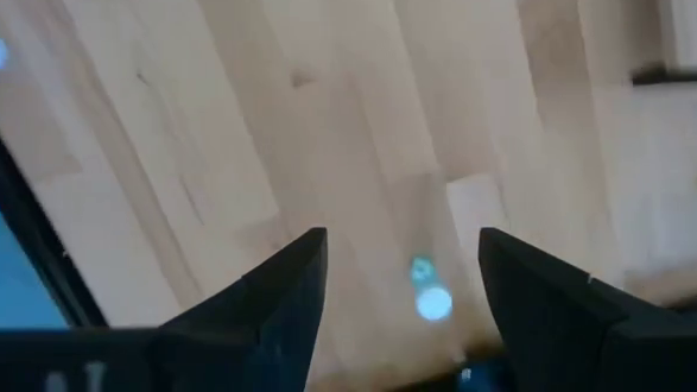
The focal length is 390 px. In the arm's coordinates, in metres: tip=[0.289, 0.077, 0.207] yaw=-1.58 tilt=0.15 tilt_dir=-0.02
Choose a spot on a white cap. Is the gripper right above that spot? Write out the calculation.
White cap: pixel (432, 298)
Where the gripper would land: (388, 140)
Error right in the picture ≈ 0.043 m
Error up in the picture ≈ -0.150 m
Picture right, in the arm's axes = (cos(yaw), sin(yaw)) = (cos(-1.58), sin(-1.58)) = (-0.009, -1.000)
Picture up, in the arm's axes = (-sin(yaw), cos(yaw)) = (1.000, -0.009)
Move = error right × picture right + error up × picture up = 0.043 × (-0.009, -1.000) + (-0.150) × (1.000, -0.009) = (-0.150, -0.042) m
Target = tip + move = (0.289, 0.077) + (-0.150, -0.042) = (0.139, 0.035) m
Length of the move = √((-0.150)² + (-0.042)²) = 0.156 m
Lined up (within 0.02 m)? 0.156 ≥ 0.02, so no
